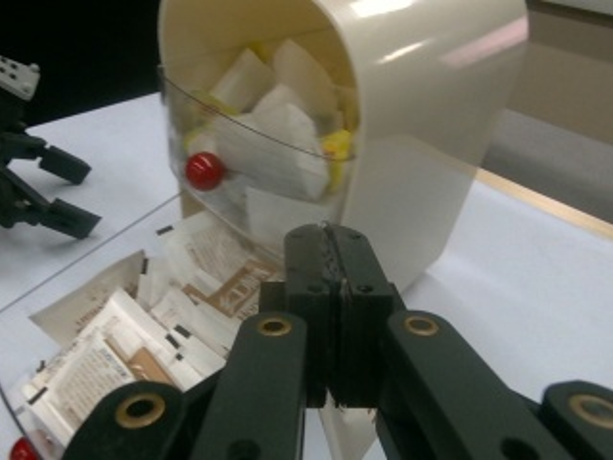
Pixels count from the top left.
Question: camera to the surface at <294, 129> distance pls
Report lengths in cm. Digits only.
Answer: 15.3

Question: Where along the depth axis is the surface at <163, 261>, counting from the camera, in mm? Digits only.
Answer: 243

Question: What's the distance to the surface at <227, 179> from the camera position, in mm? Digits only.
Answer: 185

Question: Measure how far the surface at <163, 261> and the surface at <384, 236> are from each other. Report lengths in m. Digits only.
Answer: 0.128

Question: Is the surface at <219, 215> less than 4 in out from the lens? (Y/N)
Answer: N

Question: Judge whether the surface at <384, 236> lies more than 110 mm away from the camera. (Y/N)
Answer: Y

